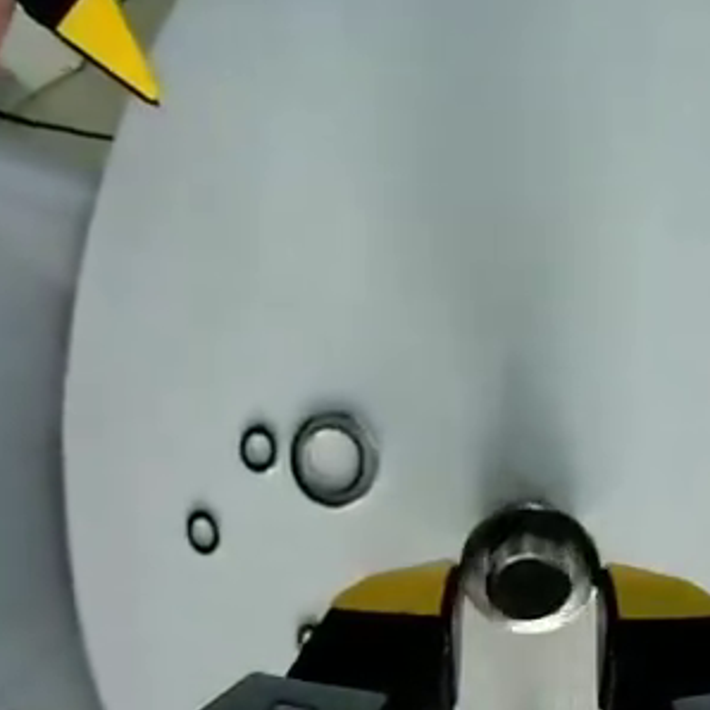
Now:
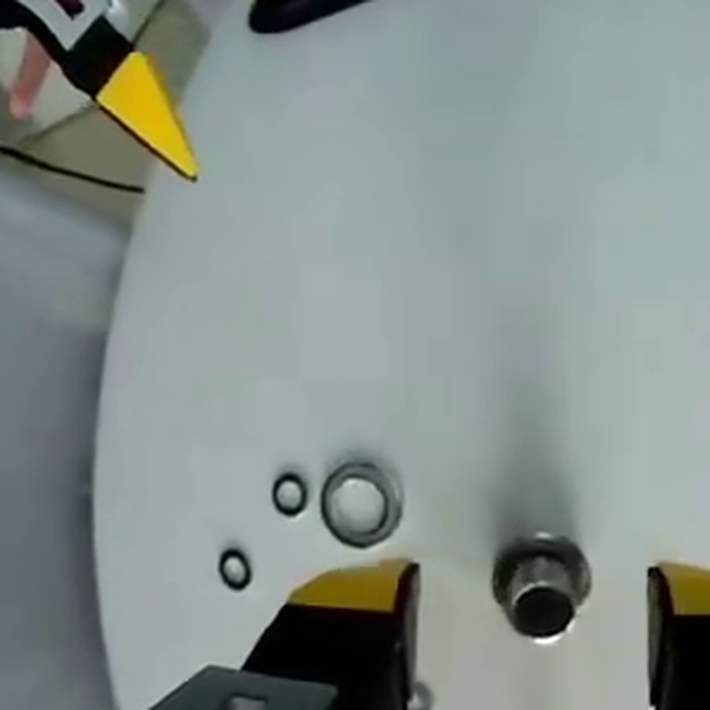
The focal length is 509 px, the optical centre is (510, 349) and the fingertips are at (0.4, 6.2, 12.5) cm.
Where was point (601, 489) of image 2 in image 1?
[594, 456]
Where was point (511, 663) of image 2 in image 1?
[495, 643]
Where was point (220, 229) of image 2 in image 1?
[190, 170]
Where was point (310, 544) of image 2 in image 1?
[281, 503]
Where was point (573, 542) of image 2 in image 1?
[567, 514]
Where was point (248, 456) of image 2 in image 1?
[217, 408]
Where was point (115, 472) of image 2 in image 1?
[85, 429]
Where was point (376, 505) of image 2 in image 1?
[350, 459]
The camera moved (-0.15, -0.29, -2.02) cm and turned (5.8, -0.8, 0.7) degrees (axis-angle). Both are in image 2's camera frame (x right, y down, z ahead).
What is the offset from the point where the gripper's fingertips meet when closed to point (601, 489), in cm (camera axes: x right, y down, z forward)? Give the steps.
Match in image 1: (594, 456)
Lens distortion: too large to triangulate
Depth ≈ 18.9 cm
Right of the camera ≈ 3.5 cm
Down from the camera ≈ 5.4 cm
Offset = (right, down, depth) - fingertips = (3.5, 5.4, 18.9) - (0.4, 6.2, 12.5) = (3.1, -0.8, 6.4) cm
Between the fingers? no
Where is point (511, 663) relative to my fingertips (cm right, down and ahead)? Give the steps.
Match in image 1: (495, 643)
Lens distortion: too large to triangulate
Depth ≈ 17.0 cm
Right of the camera ≈ 0.0 cm
Down from the camera ≈ 12.2 cm
Offset = (right, down, depth) - fingertips = (0.0, 12.2, 17.0) - (0.4, 6.2, 12.5) = (-0.4, 6.0, 4.5) cm
Between the fingers? no
